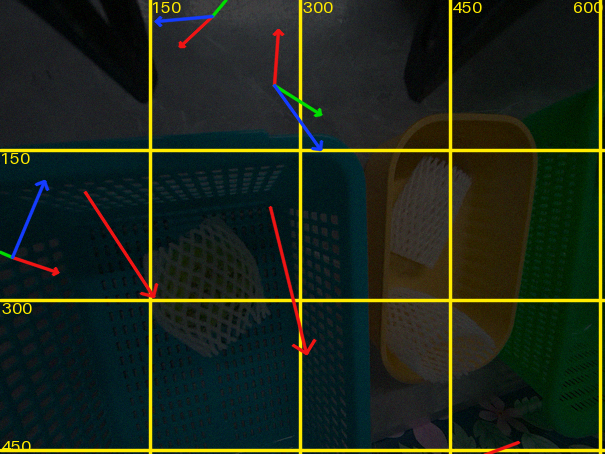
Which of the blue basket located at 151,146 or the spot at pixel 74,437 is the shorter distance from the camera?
the blue basket located at 151,146
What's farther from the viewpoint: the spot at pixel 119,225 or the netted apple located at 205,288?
the spot at pixel 119,225
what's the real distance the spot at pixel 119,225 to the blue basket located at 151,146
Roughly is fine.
around 13 centimeters
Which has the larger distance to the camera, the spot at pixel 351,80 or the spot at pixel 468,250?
the spot at pixel 468,250
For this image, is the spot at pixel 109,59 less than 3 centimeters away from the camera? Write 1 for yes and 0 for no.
0
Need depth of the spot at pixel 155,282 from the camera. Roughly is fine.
around 17 centimeters
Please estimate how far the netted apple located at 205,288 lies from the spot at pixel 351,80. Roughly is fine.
around 23 centimeters
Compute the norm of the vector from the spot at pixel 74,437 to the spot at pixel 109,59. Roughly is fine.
around 29 centimeters
